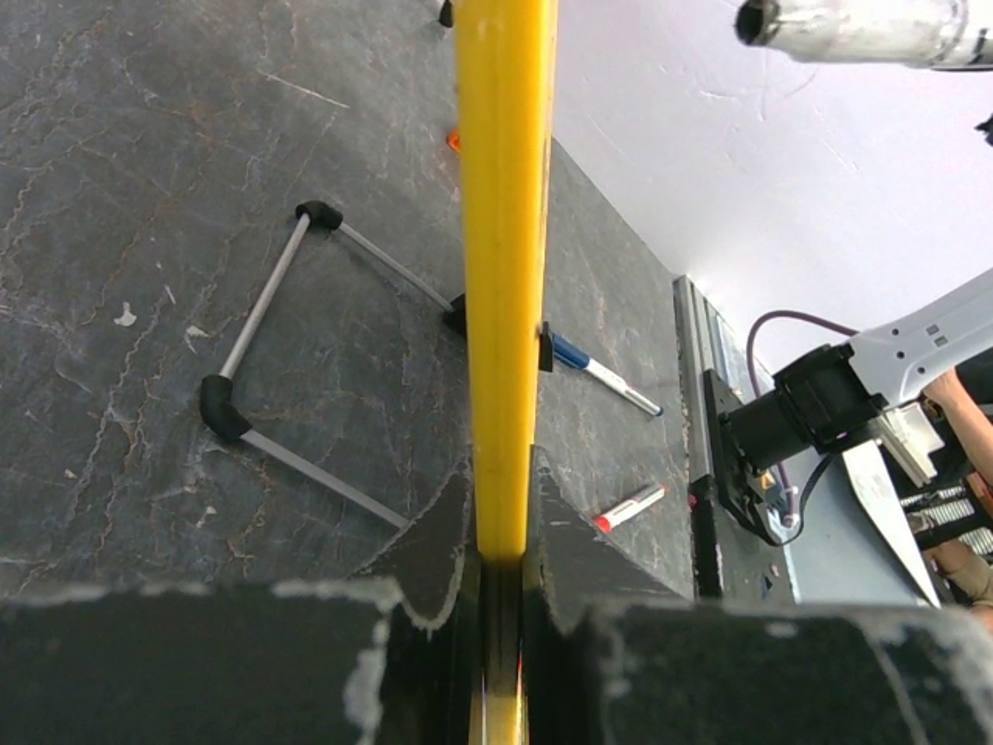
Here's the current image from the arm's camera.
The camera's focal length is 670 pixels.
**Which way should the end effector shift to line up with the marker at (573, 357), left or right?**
right

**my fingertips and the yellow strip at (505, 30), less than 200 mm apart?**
yes

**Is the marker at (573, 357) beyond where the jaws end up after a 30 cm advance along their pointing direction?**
no

